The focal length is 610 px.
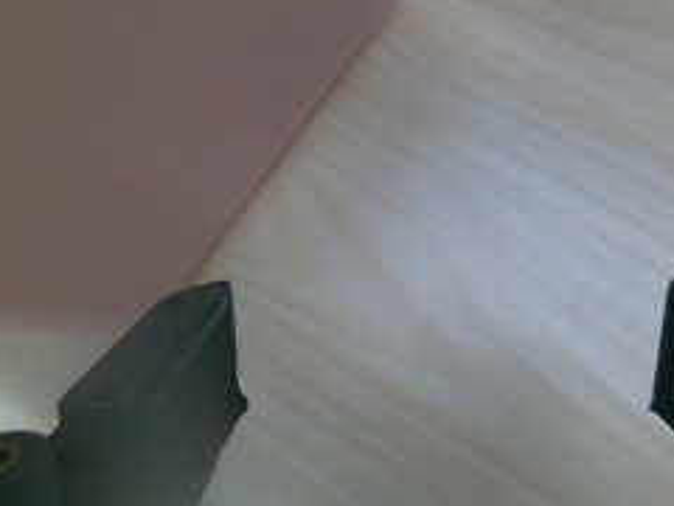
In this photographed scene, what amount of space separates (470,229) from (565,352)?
45mm

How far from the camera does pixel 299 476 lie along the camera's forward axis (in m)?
0.178

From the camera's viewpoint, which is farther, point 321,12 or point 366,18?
point 366,18

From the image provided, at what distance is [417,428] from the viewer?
0.568ft

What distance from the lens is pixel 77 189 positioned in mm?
129

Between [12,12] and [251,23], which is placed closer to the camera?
[12,12]

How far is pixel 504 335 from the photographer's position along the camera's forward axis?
172mm

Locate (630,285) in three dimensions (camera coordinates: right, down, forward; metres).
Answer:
(0.084, 0.009, 0.167)

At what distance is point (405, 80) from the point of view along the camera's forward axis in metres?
0.189

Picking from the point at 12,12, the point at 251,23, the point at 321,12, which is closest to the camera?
the point at 12,12

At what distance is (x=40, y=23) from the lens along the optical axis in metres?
0.101

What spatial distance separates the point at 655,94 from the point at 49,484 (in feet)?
0.587

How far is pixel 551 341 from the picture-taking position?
0.169 metres

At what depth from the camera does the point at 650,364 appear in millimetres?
163

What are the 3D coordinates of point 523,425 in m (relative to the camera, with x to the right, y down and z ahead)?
(0.053, 0.049, 0.167)

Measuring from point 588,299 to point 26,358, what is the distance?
17.3 cm

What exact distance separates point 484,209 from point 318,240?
0.050m

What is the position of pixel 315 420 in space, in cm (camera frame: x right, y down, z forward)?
(-0.6, 4.9, 17.9)

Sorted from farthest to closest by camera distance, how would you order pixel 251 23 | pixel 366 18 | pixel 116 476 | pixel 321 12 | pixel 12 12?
1. pixel 366 18
2. pixel 321 12
3. pixel 251 23
4. pixel 12 12
5. pixel 116 476

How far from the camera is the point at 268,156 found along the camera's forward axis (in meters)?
0.183

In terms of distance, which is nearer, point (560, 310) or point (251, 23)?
point (251, 23)

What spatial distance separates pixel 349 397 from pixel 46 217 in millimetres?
94

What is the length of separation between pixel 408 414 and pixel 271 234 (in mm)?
68
